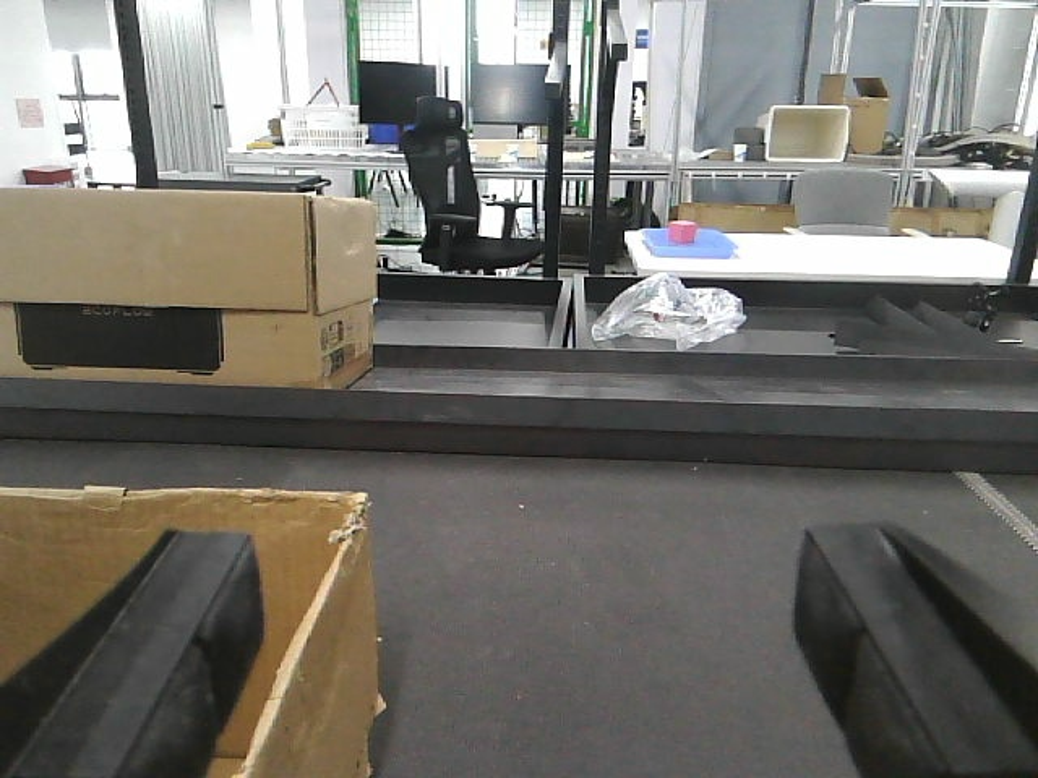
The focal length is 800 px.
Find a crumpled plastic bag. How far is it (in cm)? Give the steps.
Pixel: (669, 310)
Edges: (607, 306), (745, 317)
Apparent size = sqrt((745 - 607)**2 + (317 - 306)**2) = 138 px
Real size ~ 26.8 cm
Distance = focal length * real size / apparent size = 800 * 26.8 / 138 = 155.4 cm
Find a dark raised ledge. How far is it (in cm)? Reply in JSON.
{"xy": [649, 407], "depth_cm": 89.3}
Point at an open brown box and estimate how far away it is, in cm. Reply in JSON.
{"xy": [317, 650], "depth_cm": 35.0}
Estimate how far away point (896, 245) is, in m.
2.270
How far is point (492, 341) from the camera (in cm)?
147.7
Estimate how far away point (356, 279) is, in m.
1.050
